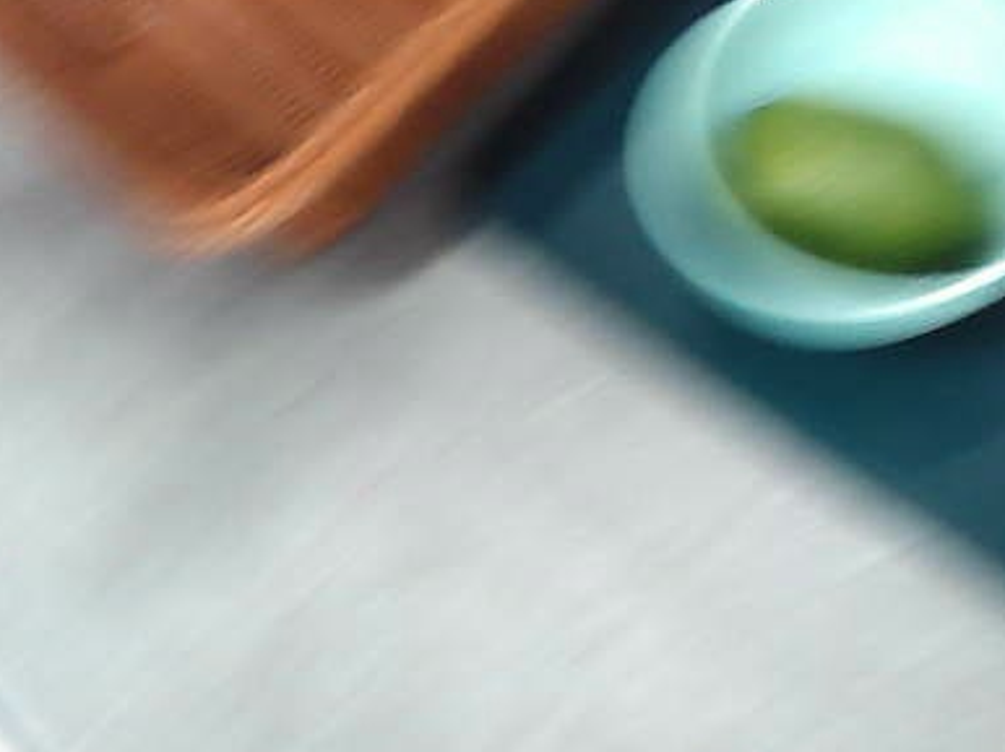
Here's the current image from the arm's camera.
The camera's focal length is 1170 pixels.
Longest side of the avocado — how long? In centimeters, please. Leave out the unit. 8.6
